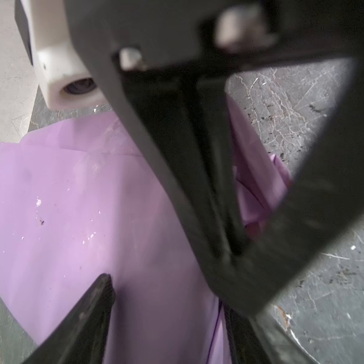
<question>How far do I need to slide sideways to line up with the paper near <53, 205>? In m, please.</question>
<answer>Left: 0.074 m.</answer>
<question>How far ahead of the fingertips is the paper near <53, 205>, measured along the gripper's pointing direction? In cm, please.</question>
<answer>5.0 cm.</answer>
